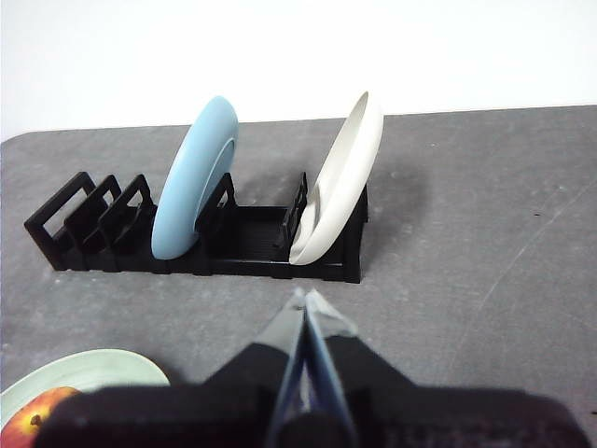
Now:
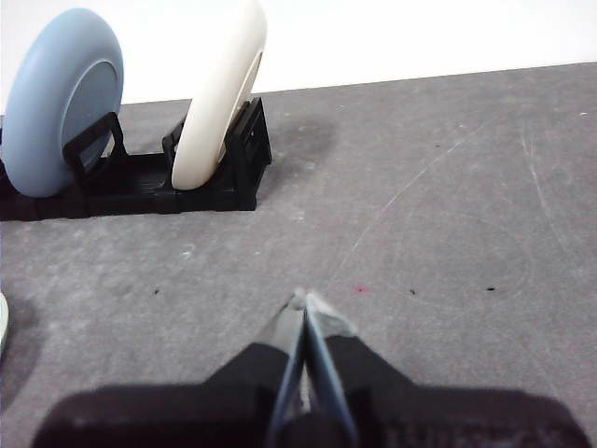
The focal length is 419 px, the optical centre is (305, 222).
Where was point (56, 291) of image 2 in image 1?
[198, 359]
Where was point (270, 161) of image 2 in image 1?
[367, 219]
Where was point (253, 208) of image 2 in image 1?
[358, 281]
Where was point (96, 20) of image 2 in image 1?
[227, 106]
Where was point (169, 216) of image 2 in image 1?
[282, 281]
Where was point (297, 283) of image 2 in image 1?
hidden
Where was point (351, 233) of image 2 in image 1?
[456, 325]
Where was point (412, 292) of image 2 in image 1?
hidden
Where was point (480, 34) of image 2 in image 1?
[584, 66]
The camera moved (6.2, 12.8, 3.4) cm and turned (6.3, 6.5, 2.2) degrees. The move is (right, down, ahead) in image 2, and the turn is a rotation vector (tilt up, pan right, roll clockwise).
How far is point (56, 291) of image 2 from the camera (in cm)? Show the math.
Match in image 1: (198, 359)
Lens distortion: small
Corrected for the turn = (198, 359) rotated by (-6.3, -6.5, -2.2) degrees = (146, 424)
Shift in y = 424 - 291 = 133 px
Pixels from centre = 424 - 222 = 202 px
Depth = (focal length * move down - pixels from centre * move ahead) / shift = (419 * 12.8 - 202 * 3.4) / 133 = (5363.2 - 686.8) / 133 = 4676.4 / 133 = 35.2 cm
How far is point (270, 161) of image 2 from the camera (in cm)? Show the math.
Match in image 1: (367, 219)
Lens distortion: small
Corrected for the turn = (367, 219) rotated by (-6.3, -6.5, -2.2) degrees = (320, 264)
Shift in y = 264 - 161 = 103 px
Pixels from centre = 264 - 222 = 42 px
Depth = (focal length * move down - pixels from centre * move ahead) / shift = (419 * 12.8 - 42 * 3.4) / 103 = (5363.2 - 142.8) / 103 = 5220.4 / 103 = 50.7 cm
